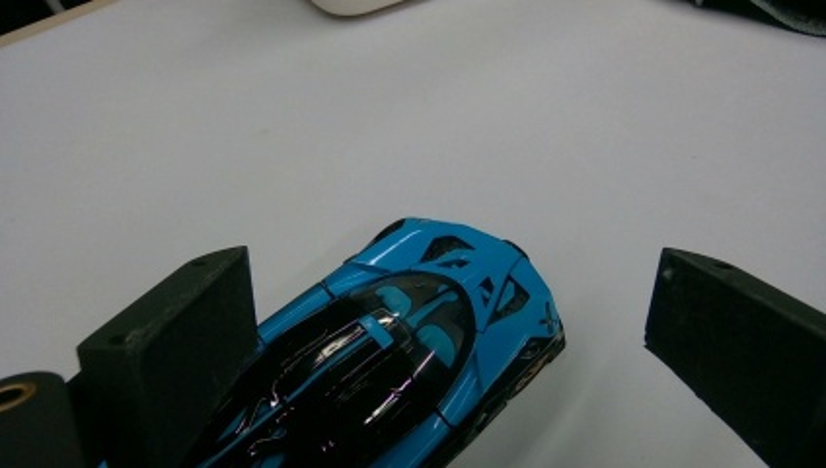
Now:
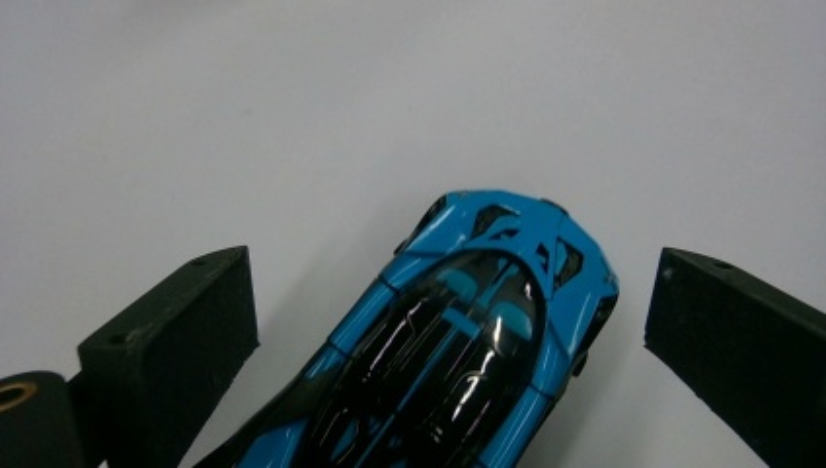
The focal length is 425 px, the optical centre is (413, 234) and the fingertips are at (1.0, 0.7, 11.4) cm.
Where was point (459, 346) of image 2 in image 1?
[366, 352]
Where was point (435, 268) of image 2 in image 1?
[376, 282]
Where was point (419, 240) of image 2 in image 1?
[368, 255]
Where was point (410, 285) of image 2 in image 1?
[347, 294]
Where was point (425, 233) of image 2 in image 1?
[376, 249]
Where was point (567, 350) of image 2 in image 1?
[484, 385]
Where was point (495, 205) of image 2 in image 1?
[453, 236]
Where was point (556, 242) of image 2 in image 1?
[505, 280]
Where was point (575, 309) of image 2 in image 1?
[504, 345]
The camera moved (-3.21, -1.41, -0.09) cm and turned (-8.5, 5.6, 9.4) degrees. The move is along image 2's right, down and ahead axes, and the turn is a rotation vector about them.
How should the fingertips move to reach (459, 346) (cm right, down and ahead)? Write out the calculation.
Match in image 1: (366, 352)
Lens distortion: small
Without the rotation = (366, 352) rotated by (8.5, -5.6, -9.4) degrees = (340, 297)
Parallax in x = 340 - 459 = -119 px
Pixels from centre = 340 - 413 = -73 px
Depth = (focal length * move right - pixels from centre * move ahead) / parallax = (425 * (-3.21) - (-73) * (-0.09)) / (-119) = (-1364.25 - 6.57) / (-119) = -1370.82 / (-119) = 11.5 cm
Right of the camera = (x - centre x) * depth / focal length = (459 - 413) * 11.5 / 425 = 1.2 cm
Down from the camera = (y - centre y) * depth / focal length = (346 - 234) * 11.5 / 425 = 3.0 cm
From the fingertips = (right, down, depth) - fingertips = (1.2, 3.0, 11.5) - (1.0, 0.7, 11.4) = (0.2, 2.3, 0.1) cm
Would the fingertips close on that exact spot? no
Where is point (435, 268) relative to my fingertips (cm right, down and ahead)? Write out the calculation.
Match in image 1: (376, 282)
Lens distortion: small
Without the rotation = (376, 282) rotated by (8.5, -5.6, -9.4) degrees = (337, 228)
Parallax in x = 337 - 435 = -98 px
Pixels from centre = 337 - 413 = -76 px
Depth = (focal length * move right - pixels from centre * move ahead) / parallax = (425 * (-3.21) - (-76) * (-0.09)) / (-98) = (-1364.25 - 6.84) / (-98) = -1371.09 / (-98) = 14.0 cm
Right of the camera = (x - centre x) * depth / focal length = (435 - 413) * 14.0 / 425 = 0.7 cm
Down from the camera = (y - centre y) * depth / focal length = (268 - 234) * 14.0 / 425 = 1.1 cm
From the fingertips = (right, down, depth) - fingertips = (0.7, 1.1, 14.0) - (1.0, 0.7, 11.4) = (-0.3, 0.4, 2.6) cm
Would the fingertips close on that exact spot? no
